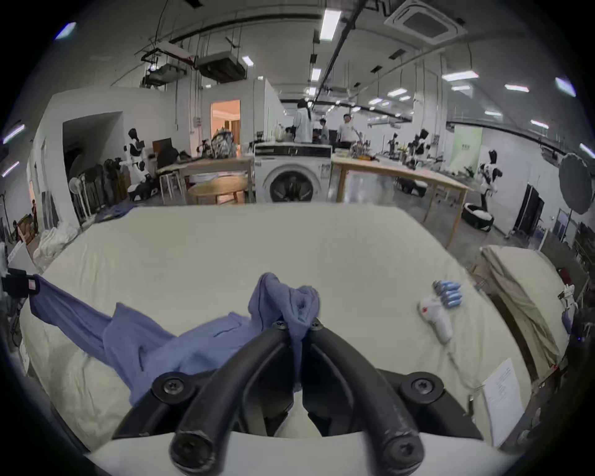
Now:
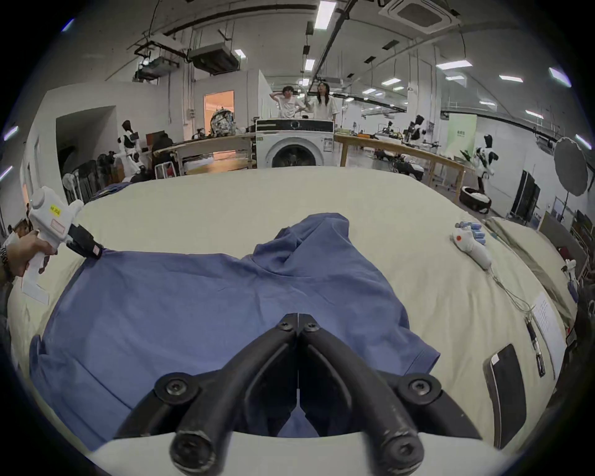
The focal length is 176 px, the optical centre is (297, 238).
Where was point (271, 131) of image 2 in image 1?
[269, 157]
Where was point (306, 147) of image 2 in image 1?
[303, 173]
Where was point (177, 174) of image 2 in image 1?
[180, 188]
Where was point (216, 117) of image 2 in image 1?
[217, 138]
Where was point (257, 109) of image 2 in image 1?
[263, 119]
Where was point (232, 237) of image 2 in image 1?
[217, 302]
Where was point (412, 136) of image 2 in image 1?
[416, 150]
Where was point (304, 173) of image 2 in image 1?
[294, 214]
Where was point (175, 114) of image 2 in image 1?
[182, 121]
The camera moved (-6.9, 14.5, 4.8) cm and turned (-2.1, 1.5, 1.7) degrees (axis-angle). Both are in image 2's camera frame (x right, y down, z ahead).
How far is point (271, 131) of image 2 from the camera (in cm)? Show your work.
Match in image 1: (269, 157)
Lens distortion: too large to triangulate
Estimated depth ≈ 114.7 cm
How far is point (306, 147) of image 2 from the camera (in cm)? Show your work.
Match in image 1: (303, 173)
Lens distortion: too large to triangulate
Estimated depth ≈ 123.9 cm
